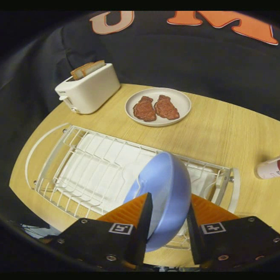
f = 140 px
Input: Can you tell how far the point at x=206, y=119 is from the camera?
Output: about 0.349 m
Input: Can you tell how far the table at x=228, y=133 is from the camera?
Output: about 0.319 m
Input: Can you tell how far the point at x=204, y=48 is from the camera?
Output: about 0.314 m
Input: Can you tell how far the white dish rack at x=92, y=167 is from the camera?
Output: about 0.344 m
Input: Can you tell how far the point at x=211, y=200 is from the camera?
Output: about 0.244 m
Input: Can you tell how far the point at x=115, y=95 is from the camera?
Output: about 0.466 m
